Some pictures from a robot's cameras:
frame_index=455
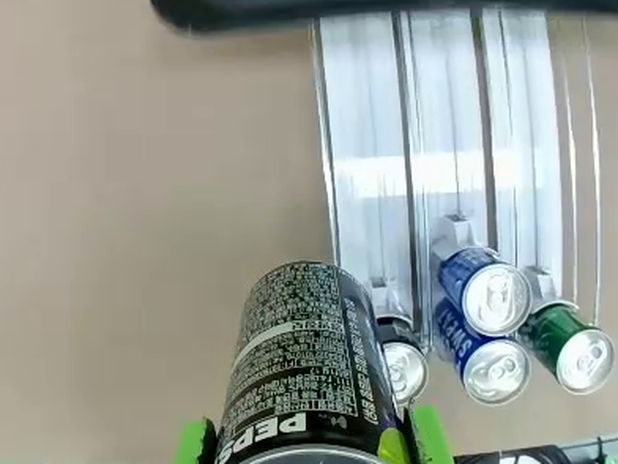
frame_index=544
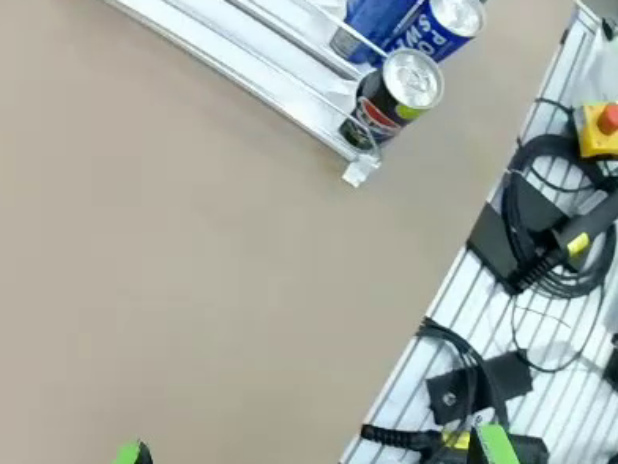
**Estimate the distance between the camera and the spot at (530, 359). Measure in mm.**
731 millimeters.

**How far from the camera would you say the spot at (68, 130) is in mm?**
480 millimeters.

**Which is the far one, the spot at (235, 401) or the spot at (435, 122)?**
The spot at (435, 122).

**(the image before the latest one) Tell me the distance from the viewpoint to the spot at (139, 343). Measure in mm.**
549 millimeters.

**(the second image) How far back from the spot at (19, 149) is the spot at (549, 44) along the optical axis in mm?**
184 millimeters.

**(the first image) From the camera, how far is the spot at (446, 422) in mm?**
552 millimeters.

